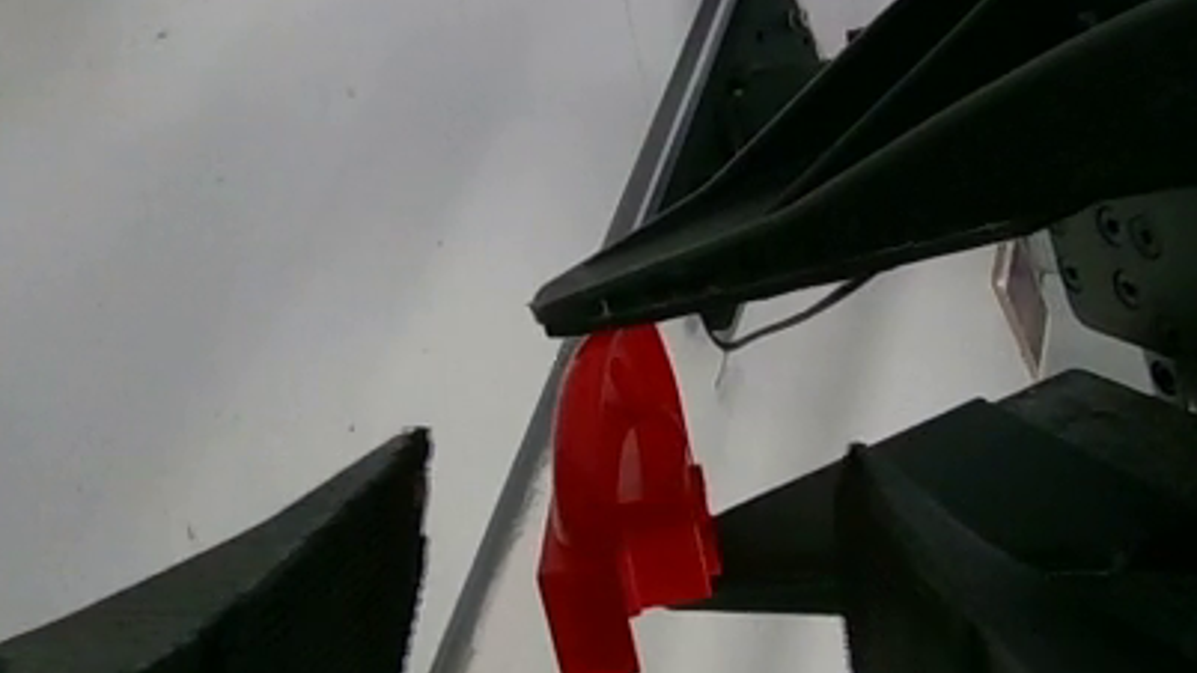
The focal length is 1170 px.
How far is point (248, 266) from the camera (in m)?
0.339
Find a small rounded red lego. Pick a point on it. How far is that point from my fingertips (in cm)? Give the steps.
Where the fingertips would meet: pixel (625, 458), depth ≈ 14.9 cm
Small rounded red lego: pixel (632, 528), depth ≈ 14.6 cm
Ahead = object depth - fingertip depth = 14.6 - 14.9 = -0.3 cm
Right of the fingertips ≈ 0.1 cm
Down from the fingertips ≈ 0.8 cm
Straight-line distance = sqrt(ahead^2 + right^2 + down^2) = sqrt((-0.3)^2 + 0.1^2 + 0.8^2) = 0.9 cm
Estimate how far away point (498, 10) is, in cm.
43.9
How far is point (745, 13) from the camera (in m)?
0.590
